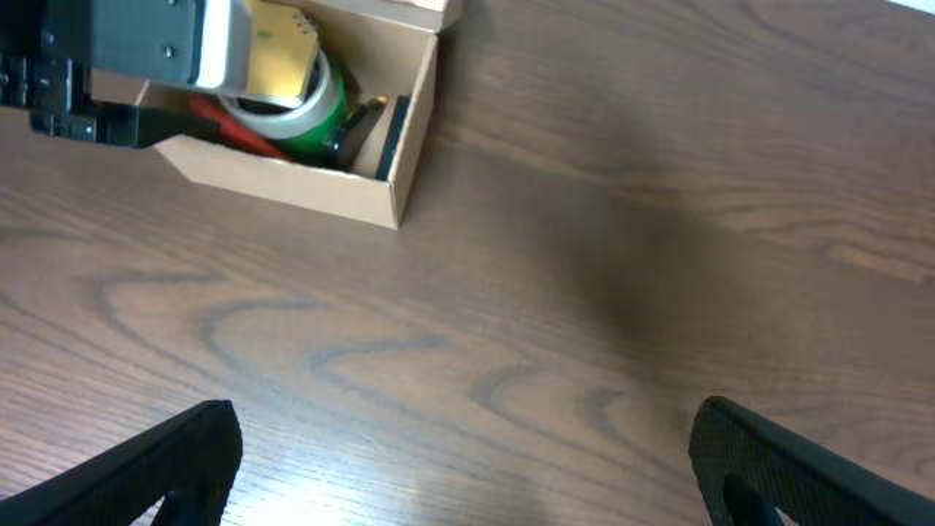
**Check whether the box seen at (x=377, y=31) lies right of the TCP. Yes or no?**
no

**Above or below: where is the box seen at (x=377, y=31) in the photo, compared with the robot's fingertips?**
above

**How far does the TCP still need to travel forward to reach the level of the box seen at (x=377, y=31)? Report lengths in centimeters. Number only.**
34.8

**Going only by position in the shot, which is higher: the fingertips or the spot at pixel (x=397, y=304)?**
the spot at pixel (x=397, y=304)

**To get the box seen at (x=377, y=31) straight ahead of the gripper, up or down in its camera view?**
up

